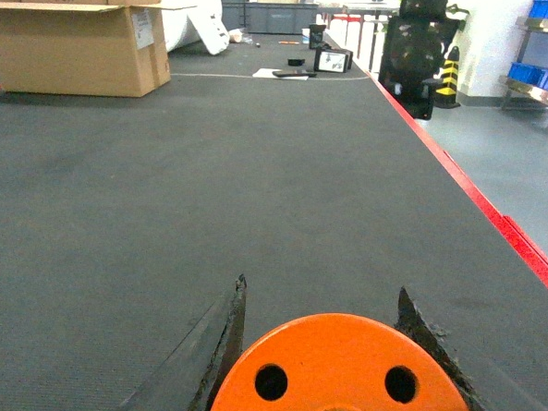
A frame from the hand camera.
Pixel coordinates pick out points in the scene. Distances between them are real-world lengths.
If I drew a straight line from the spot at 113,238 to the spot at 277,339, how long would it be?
approximately 19.1 inches
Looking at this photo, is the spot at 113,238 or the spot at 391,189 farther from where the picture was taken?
the spot at 391,189
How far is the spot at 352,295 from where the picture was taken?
approximately 16.5 inches
